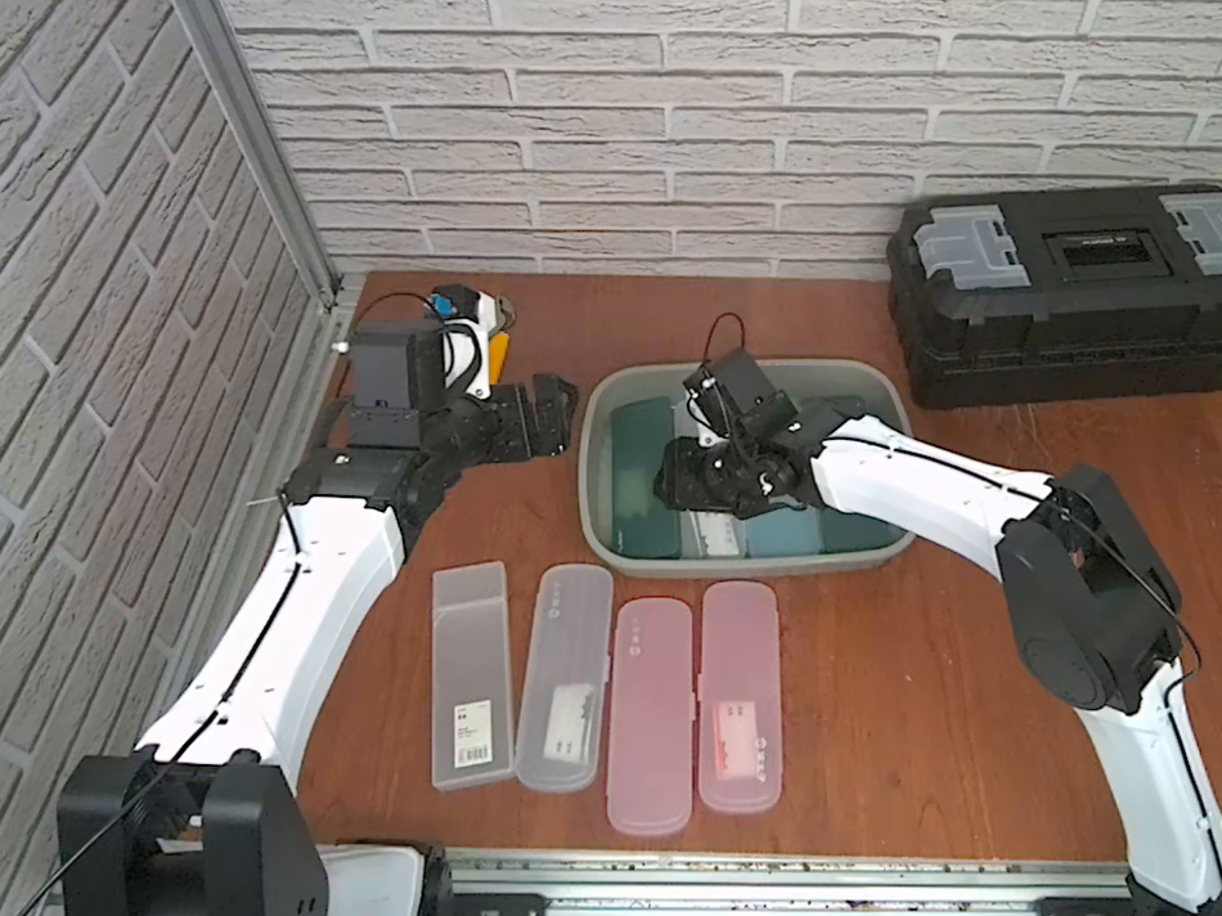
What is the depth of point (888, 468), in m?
0.66
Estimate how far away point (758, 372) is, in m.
0.79
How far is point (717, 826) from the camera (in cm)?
81.9
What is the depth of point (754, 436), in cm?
76.8
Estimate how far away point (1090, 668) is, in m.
0.55
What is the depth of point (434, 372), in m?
0.66
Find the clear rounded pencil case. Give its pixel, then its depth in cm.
(566, 744), 84.5 cm
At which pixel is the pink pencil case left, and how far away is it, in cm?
(651, 763), 84.1 cm
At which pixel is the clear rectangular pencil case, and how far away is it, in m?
(471, 703), 0.860 m
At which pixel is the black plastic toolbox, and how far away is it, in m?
(1015, 300), 0.986 m
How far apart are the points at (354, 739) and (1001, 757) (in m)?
0.60
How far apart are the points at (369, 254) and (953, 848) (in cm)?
98.3
